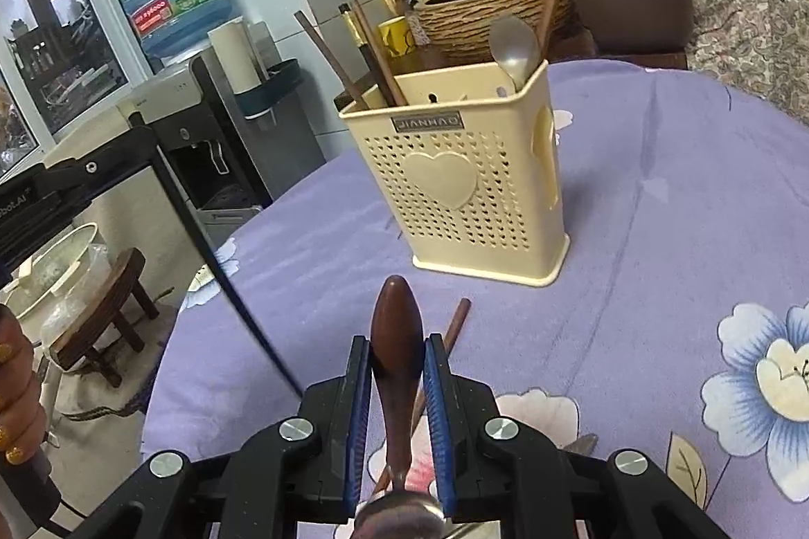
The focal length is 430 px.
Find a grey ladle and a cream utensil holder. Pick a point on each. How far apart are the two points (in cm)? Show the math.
Grey ladle: at (512, 41), depth ≈ 24.9 cm
Cream utensil holder: at (463, 162), depth ≈ 26.9 cm
Offset across the image ≈ 8.6 cm
Depth offset = 26.9 − 24.9 = 2.0 cm
Straight-line distance = √(offset across the image² + depth offset²) = √(8.6² + 2.0²) = 8.8 cm
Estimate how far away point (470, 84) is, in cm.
29.9
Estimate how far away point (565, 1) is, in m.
0.728
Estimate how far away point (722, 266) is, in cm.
24.9
